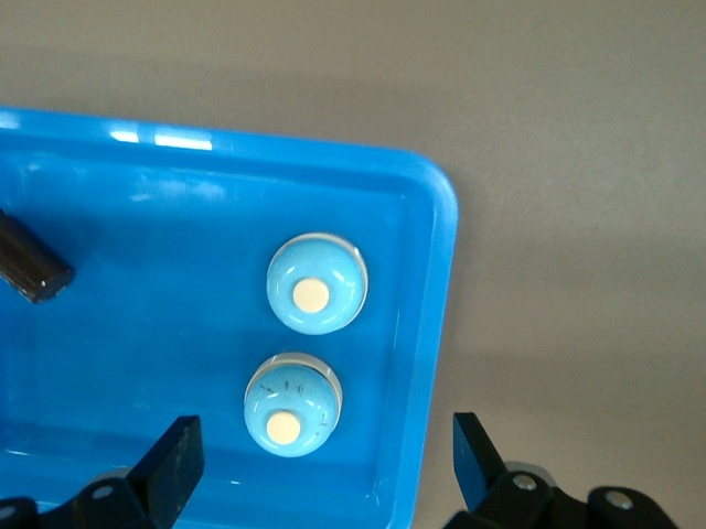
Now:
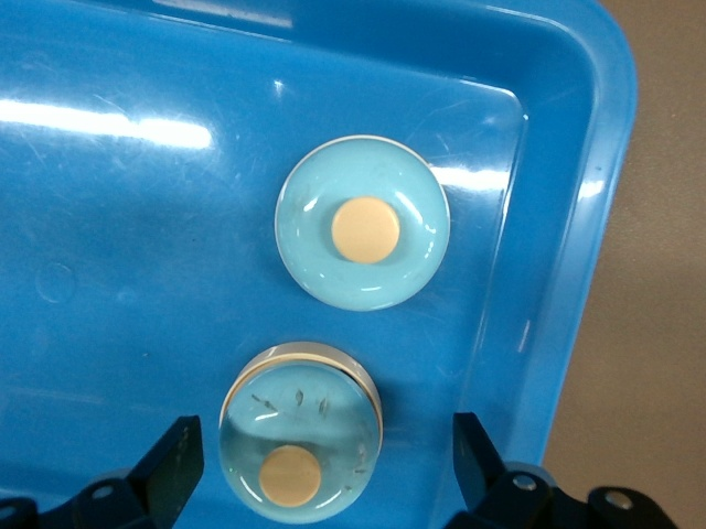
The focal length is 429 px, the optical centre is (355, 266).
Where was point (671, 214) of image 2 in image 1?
[508, 260]
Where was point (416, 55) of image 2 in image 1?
[340, 182]
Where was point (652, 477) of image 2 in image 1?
[516, 423]
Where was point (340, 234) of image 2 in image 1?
[297, 298]
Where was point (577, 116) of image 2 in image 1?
[428, 218]
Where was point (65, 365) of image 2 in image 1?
[151, 374]
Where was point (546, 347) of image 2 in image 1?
[422, 349]
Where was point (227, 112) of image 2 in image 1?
[235, 222]
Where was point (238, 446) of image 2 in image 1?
[255, 413]
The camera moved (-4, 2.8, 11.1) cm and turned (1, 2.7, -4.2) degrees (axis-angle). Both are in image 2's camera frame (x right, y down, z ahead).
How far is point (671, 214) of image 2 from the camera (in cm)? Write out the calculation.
Match in image 1: (508, 260)
Lens distortion: small
With the camera's turn undone = (508, 260) rotated by (-1, -2.7, 4.2) degrees = (485, 278)
Shift in x = 485 - 671 = -186 px
Pixels from centre = 485 - 355 = 130 px
Depth = (focal length * move right - pixels from centre * move ahead) / shift = (429 * (-4) - 130 * 11.1) / (-186) = (-1716 - 1443) / (-186) = -3159 / (-186) = 17.0 cm
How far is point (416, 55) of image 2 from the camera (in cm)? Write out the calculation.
Match in image 1: (340, 182)
Lens distortion: small
With the camera's turn undone = (340, 182) rotated by (-1, -2.7, 4.2) degrees = (326, 188)
Shift in y = 188 - 55 = 133 px
Pixels from centre = 188 - 266 = -78 px
Depth = (focal length * move down - pixels from centre * move ahead) / shift = (429 * 2.8 - (-78) * 11.1) / 133 = (1201.2 - (-865.8)) / 133 = 2067 / 133 = 15.5 cm
